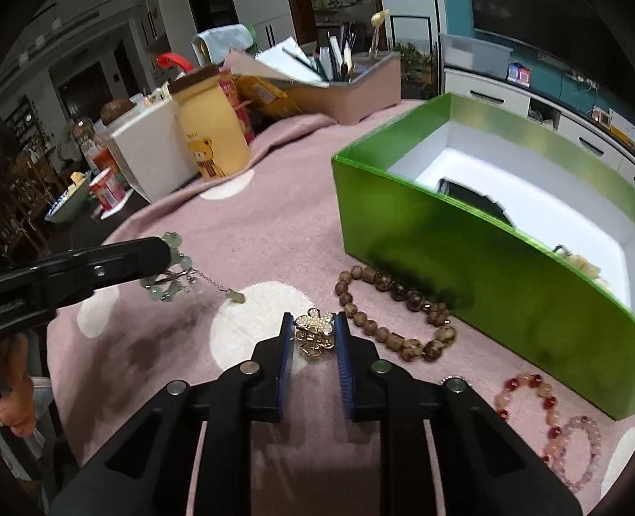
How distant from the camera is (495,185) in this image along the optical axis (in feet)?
0.640

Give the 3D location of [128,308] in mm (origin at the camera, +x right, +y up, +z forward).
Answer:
(-167, -45, 169)

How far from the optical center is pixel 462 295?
0.369 ft

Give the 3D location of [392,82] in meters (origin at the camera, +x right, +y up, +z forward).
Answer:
(0.128, 0.299, 0.334)

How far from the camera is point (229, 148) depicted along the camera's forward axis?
0.837ft

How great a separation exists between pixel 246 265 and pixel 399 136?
0.147m

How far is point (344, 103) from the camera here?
0.301 metres

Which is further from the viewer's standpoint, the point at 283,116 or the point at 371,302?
the point at 283,116

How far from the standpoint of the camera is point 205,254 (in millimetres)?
193

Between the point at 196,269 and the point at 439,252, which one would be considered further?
the point at 196,269

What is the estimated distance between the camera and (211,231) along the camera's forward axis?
0.212 meters

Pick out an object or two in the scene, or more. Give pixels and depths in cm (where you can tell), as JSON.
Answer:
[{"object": "gold flower brooch", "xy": [315, 331], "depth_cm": 12.4}, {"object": "open green box", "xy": [481, 252], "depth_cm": 8.8}, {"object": "red bead bracelet", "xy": [529, 405]}, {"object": "pale green bead bracelet", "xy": [168, 272]}, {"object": "pink bead bracelet", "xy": [578, 455]}, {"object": "brown wooden bead bracelet", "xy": [395, 313]}]

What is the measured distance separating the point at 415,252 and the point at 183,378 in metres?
0.156

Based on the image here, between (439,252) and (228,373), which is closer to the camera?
(228,373)

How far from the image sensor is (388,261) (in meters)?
0.142

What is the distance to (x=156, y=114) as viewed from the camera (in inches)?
8.62

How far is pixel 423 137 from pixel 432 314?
0.504 feet

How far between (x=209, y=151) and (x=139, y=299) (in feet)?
0.575
